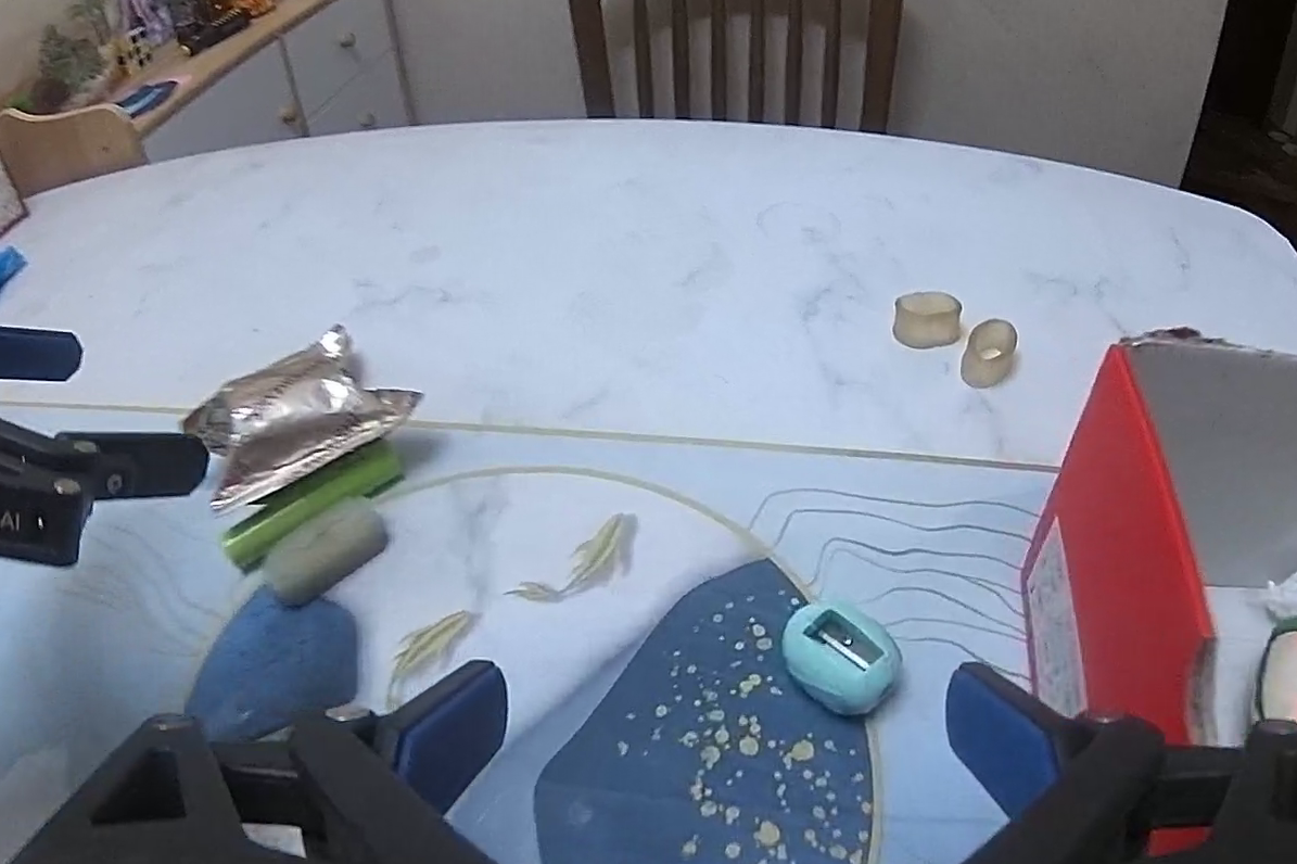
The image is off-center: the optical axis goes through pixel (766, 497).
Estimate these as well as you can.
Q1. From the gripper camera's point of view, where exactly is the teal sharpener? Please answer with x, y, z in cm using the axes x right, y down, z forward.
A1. [3.3, 5.2, 24.2]

